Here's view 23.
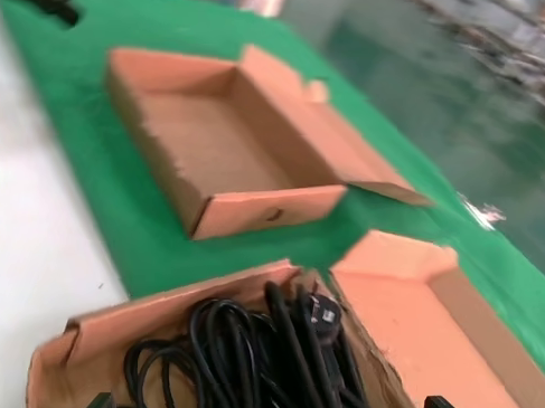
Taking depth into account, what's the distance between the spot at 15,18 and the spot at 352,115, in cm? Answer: 50.9
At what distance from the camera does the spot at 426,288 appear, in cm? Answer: 48.7
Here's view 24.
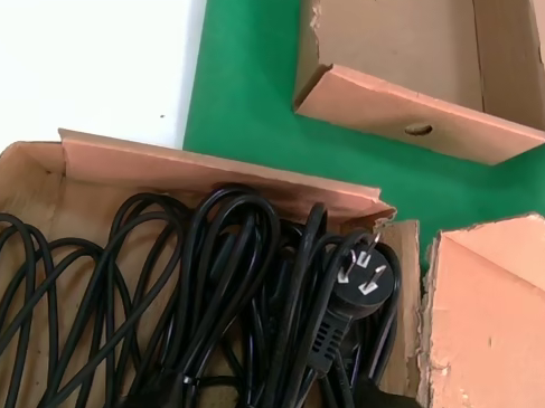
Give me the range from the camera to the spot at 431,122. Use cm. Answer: 30.6
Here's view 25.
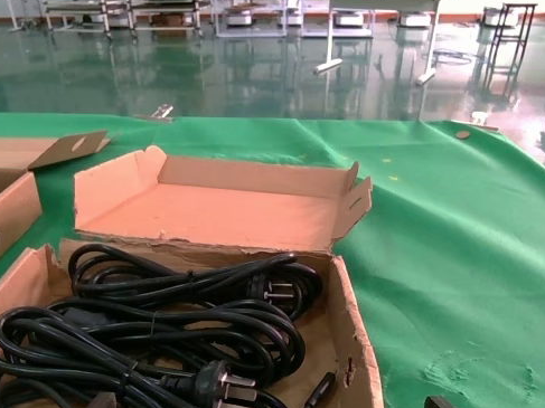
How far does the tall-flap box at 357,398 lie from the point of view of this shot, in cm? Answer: 23.8
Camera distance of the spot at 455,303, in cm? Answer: 35.6
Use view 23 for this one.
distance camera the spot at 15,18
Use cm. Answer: 53.1
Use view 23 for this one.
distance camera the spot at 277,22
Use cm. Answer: 94.4
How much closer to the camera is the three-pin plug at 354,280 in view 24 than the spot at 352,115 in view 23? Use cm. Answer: 54.5
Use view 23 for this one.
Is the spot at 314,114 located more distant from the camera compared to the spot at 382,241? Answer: Yes.
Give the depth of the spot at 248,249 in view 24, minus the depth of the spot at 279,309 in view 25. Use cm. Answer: -6.7
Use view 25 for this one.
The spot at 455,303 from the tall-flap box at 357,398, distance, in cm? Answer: 15.8
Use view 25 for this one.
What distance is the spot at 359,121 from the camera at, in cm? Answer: 72.5
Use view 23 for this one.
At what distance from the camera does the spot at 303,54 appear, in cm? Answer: 87.5
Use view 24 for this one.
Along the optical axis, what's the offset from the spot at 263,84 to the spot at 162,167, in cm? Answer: -8.5
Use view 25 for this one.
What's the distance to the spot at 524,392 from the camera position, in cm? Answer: 28.1
